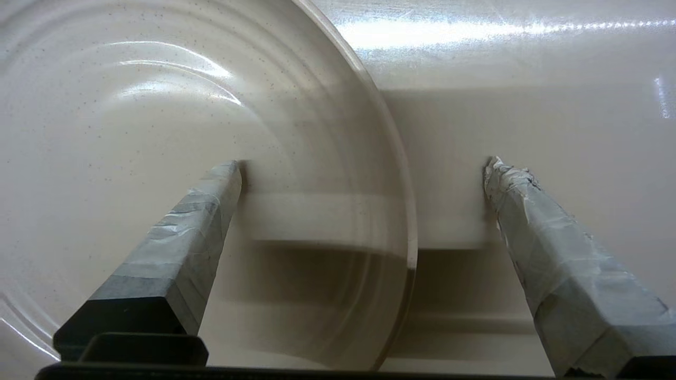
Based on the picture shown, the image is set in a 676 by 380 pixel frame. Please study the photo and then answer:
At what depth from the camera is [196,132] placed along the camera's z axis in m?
0.150

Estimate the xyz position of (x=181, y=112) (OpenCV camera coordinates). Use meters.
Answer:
(-0.070, -0.035, 0.150)

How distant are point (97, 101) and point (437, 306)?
17.7 centimetres

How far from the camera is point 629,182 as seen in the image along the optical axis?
0.135m

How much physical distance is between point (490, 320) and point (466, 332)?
12 millimetres

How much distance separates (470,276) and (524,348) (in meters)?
0.042

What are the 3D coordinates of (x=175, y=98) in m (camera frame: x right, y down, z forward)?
(-0.073, -0.041, 0.150)

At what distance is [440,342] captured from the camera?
156mm

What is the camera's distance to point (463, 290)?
15.0 cm

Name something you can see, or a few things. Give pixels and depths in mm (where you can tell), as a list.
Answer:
- dish (132, 132): 151 mm
- bare counter (528, 79)

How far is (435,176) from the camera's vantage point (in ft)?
0.465

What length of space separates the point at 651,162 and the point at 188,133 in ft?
0.624

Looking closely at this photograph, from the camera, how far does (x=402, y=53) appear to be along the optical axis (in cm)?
13.4

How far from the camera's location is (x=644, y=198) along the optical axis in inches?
5.33

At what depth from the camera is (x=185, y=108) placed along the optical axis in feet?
0.491
